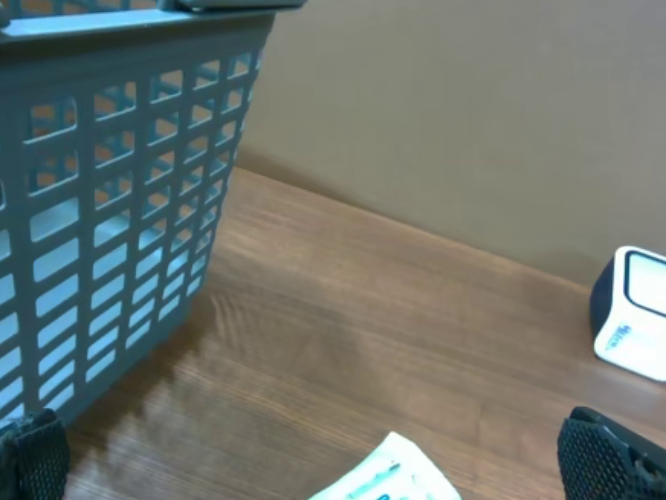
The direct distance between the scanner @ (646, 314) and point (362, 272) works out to 294 millimeters.
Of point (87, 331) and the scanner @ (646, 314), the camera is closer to point (87, 331).
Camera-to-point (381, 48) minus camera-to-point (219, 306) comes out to 126 millimeters.
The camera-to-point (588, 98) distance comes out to 560 millimeters.
